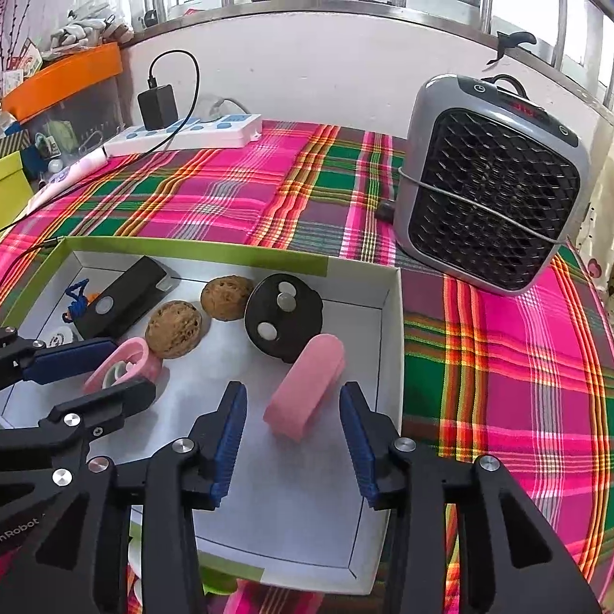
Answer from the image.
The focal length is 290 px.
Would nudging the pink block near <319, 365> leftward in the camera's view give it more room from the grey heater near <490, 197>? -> Yes.
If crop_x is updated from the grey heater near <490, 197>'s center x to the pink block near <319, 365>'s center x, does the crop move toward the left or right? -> Left.
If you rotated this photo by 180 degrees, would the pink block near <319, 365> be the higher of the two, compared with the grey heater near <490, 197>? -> Yes.
